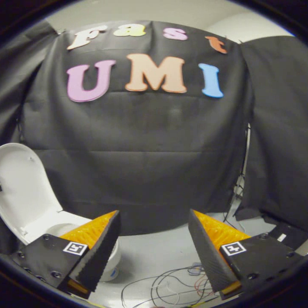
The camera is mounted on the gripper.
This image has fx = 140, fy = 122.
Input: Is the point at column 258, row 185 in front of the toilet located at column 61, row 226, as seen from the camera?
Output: no
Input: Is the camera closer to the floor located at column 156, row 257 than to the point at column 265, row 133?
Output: yes
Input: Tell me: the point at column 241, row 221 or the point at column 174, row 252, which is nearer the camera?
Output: The point at column 174, row 252 is nearer the lens.
